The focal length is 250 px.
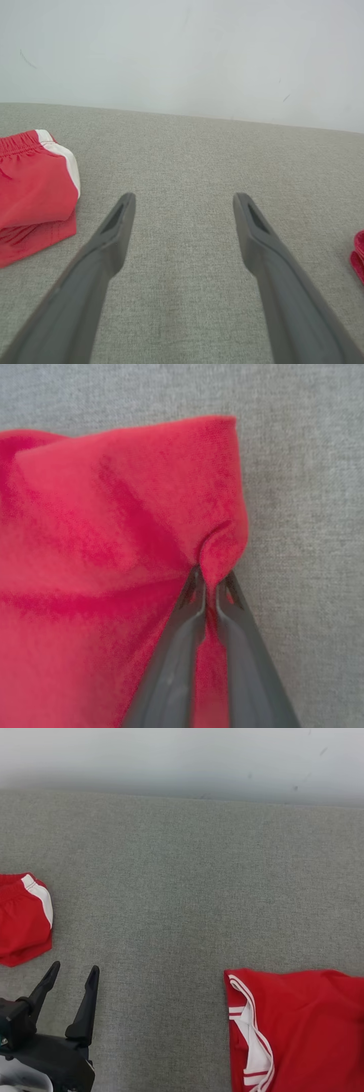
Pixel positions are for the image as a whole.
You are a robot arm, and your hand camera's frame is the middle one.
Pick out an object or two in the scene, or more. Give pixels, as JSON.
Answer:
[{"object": "red garment", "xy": [48, 566]}]

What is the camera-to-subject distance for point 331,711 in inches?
3.53

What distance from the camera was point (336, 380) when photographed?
0.256 feet

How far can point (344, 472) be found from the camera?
7.9cm

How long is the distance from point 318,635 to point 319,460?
65 mm

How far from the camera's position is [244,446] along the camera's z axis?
88mm

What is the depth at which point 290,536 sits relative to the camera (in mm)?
87

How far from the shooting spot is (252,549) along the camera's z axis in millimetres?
91

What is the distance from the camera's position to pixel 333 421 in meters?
0.079

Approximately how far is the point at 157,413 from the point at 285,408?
0.157 feet

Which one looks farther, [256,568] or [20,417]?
[20,417]

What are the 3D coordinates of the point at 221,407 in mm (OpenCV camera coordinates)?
(14, -51, 90)

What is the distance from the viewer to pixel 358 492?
79 mm

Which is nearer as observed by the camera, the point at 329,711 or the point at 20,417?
the point at 329,711

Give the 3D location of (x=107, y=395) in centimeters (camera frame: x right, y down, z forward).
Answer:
(-3.0, -6.0, 10.3)

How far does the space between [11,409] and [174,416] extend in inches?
3.01
